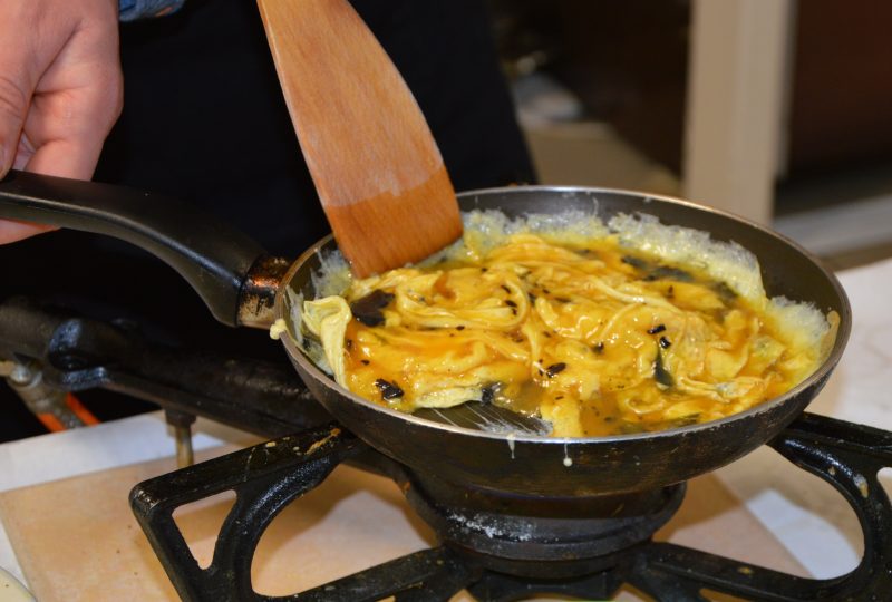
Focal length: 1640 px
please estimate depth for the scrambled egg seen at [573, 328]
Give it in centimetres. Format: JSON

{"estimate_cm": 64}

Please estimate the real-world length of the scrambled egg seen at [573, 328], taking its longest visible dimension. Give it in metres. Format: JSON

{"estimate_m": 0.20}

